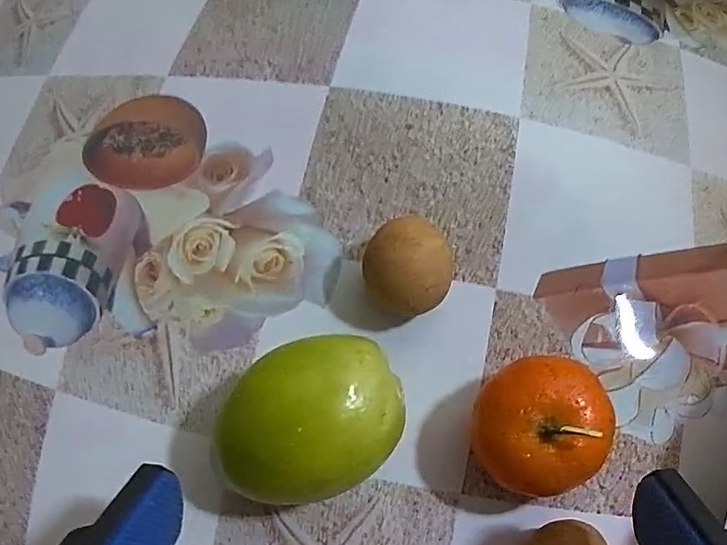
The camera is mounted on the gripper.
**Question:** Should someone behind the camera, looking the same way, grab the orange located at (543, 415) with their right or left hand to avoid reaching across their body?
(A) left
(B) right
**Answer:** (B)

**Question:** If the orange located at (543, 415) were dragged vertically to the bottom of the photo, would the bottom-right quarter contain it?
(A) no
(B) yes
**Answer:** (B)

